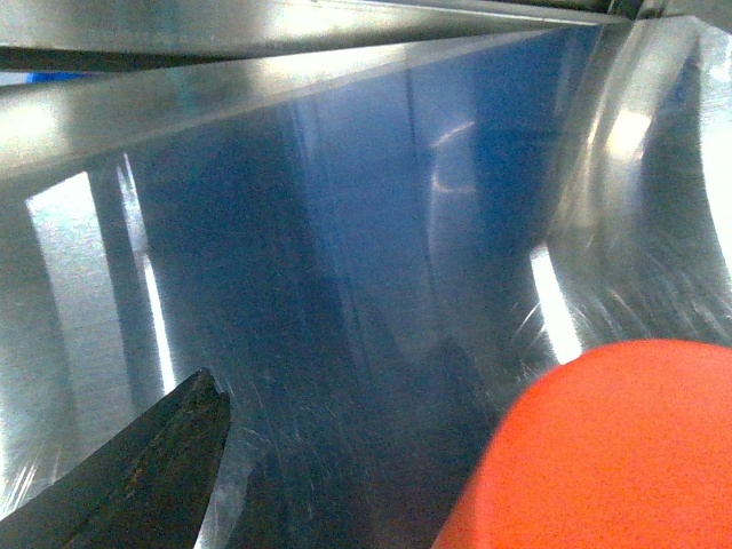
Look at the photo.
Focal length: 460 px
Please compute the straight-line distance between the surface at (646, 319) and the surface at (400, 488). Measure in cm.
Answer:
10.3 centimetres.
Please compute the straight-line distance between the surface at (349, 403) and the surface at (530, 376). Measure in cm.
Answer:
5.3 centimetres.
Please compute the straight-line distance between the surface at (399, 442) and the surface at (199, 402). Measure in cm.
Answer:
5.5 centimetres.
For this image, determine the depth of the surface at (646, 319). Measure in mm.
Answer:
154 millimetres.
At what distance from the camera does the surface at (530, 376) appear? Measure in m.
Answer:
0.134 metres.
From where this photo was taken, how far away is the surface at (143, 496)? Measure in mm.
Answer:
67 millimetres.
